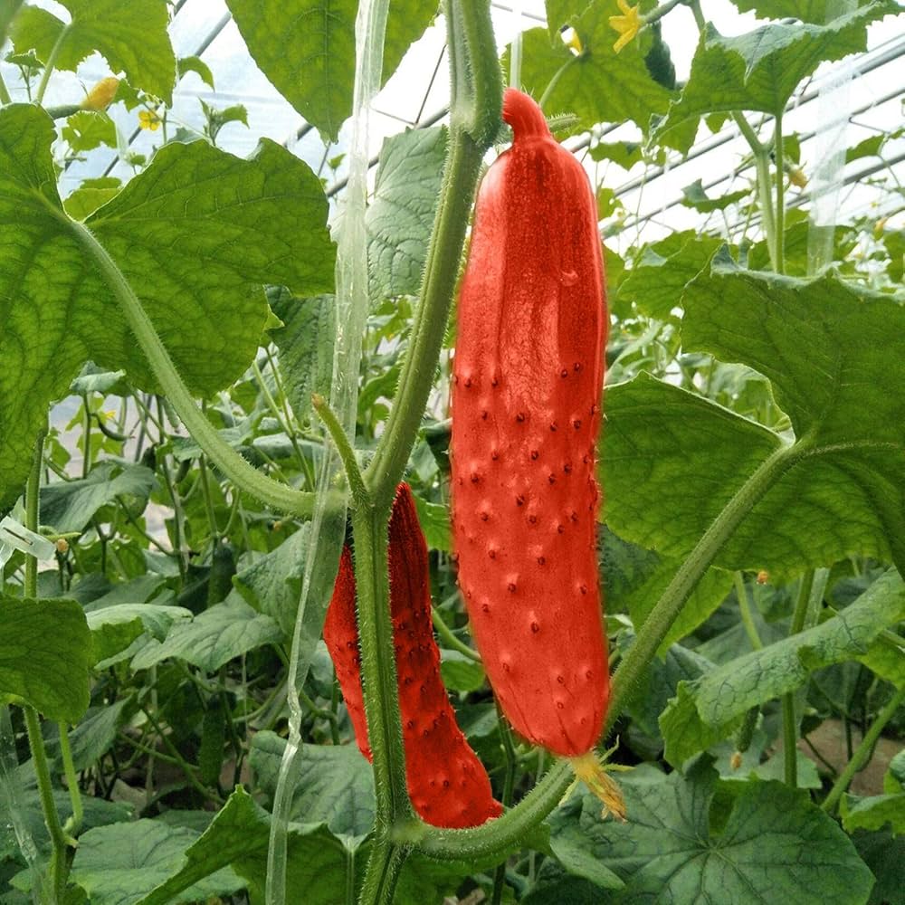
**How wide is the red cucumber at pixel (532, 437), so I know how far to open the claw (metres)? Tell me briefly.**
0.039 metres, roughly.

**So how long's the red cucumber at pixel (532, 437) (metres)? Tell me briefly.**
0.182 metres.

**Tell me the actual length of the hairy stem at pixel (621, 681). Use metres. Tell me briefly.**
0.166 metres, roughly.

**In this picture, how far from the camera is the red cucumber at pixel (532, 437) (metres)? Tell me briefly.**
0.416 metres, roughly.

